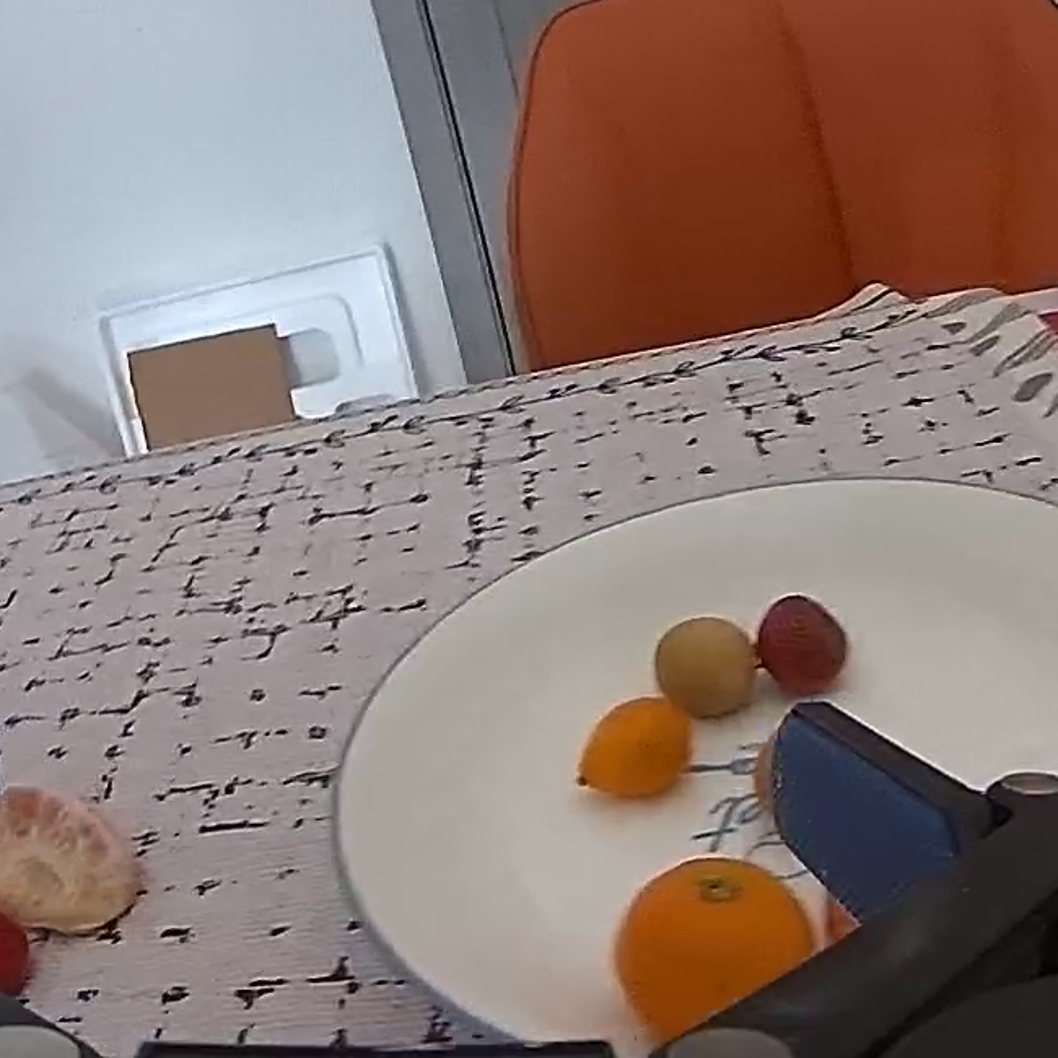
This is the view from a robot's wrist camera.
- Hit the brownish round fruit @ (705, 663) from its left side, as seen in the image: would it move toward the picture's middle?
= no
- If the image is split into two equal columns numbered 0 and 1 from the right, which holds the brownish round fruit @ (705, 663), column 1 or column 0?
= column 0
